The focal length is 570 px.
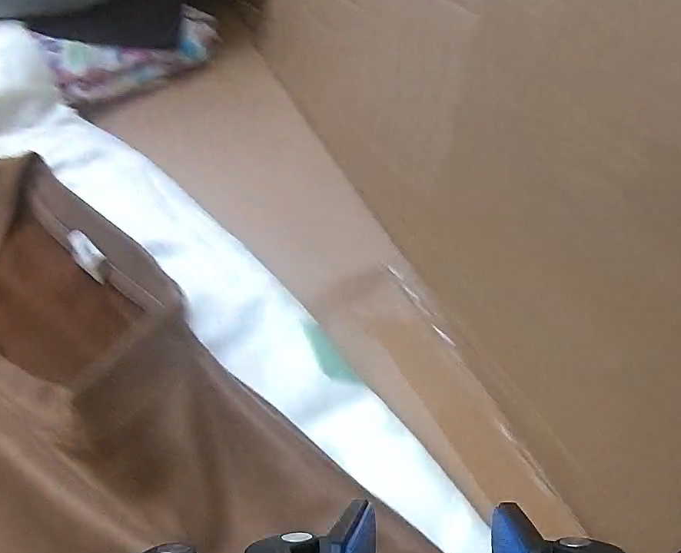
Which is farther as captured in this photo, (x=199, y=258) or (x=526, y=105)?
(x=199, y=258)

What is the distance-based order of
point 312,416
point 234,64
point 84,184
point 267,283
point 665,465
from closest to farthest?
point 665,465 < point 312,416 < point 267,283 < point 84,184 < point 234,64

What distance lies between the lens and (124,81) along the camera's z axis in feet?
1.474

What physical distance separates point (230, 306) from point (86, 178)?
0.152 meters

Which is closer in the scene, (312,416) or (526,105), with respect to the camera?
(526,105)

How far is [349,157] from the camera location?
1.181 feet

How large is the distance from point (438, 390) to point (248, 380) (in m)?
0.087

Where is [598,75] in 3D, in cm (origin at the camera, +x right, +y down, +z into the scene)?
(7.6, -6.5, 15.7)

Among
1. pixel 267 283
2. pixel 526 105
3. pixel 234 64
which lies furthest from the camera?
pixel 234 64

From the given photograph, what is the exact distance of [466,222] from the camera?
0.253m

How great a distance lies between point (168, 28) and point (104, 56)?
0.212ft

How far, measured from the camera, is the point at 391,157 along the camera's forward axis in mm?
308

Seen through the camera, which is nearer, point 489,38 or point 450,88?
point 489,38

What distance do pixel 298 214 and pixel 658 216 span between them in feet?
0.743

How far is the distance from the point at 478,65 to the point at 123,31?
36.3 centimetres

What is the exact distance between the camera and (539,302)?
21.4 centimetres

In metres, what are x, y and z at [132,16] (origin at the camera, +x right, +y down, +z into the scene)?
(-0.193, -0.238, 0.453)

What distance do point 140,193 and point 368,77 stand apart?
0.147 metres

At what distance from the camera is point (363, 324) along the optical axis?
0.281 m

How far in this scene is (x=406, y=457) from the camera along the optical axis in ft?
0.745

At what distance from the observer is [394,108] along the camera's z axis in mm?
295

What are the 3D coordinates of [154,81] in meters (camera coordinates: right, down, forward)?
(-0.166, -0.174, 0.464)

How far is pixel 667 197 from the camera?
142mm
